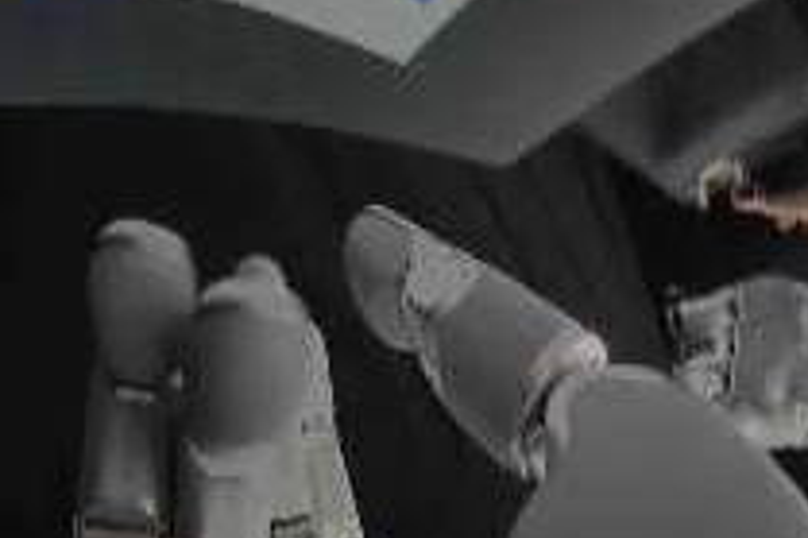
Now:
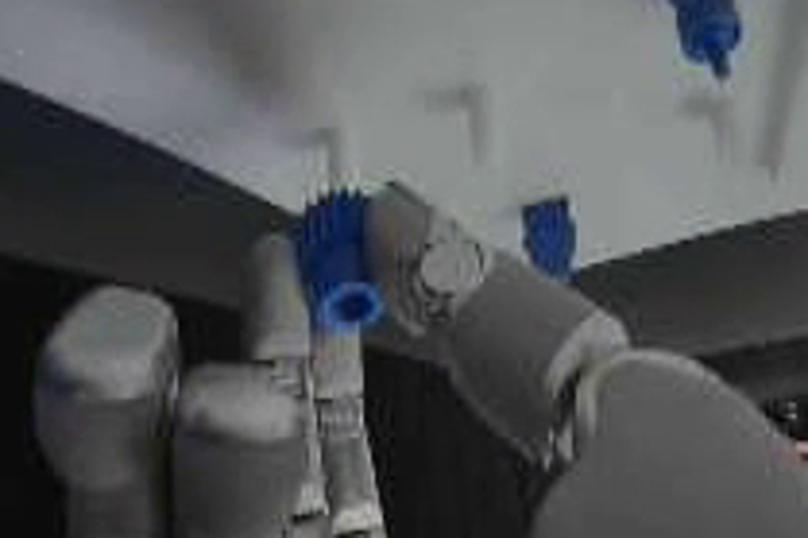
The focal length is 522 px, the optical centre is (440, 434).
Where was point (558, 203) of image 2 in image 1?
out of view
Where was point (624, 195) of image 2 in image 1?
out of view
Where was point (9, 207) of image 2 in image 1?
[146, 67]
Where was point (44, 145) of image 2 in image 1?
[170, 20]
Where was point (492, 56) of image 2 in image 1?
out of view
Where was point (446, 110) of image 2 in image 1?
out of view
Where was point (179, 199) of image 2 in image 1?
[231, 35]
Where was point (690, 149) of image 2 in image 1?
out of view
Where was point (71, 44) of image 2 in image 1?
out of view
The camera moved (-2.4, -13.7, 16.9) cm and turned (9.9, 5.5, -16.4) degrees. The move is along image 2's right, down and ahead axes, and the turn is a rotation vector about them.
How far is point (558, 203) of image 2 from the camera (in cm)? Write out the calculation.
Match in image 1: out of view, so can't triangulate
Estimated depth ≈ 18.9 cm
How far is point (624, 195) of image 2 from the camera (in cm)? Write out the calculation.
Match in image 1: out of view, so can't triangulate
Estimated depth ≈ 19.1 cm
